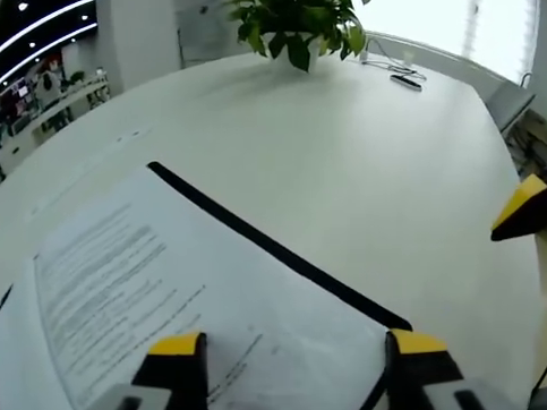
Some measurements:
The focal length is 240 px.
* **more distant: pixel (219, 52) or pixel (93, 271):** pixel (219, 52)
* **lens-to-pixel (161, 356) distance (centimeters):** 7.3
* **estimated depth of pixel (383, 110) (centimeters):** 39.1
